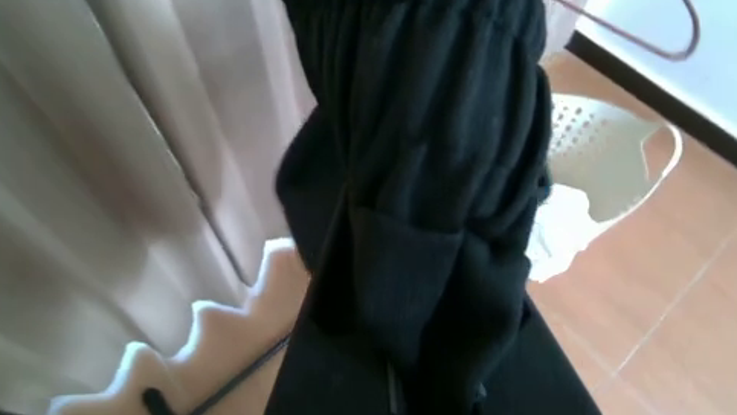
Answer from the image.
Prompt: camera to the spot at (93, 383) distance pls
Report lengths in cm.
Response: Approximately 113.9 centimeters.

Prompt: camera to the spot at (620, 406) distance pls
Report lengths in cm.
Response: Approximately 119.5 centimeters.

Prompt: camera to the spot at (711, 351) distance pls
Report lengths in cm.
Response: Approximately 126.2 centimeters.

Prompt: camera to the spot at (670, 23) distance pls
Report lengths in cm.
Response: Approximately 147.6 centimeters.

Prompt: camera to the spot at (672, 283) distance pls
Report lengths in cm.
Response: Approximately 135.8 centimeters.

Prompt: camera to the spot at (81, 60) distance pls
Report lengths in cm.
Response: Approximately 60.4 centimeters.

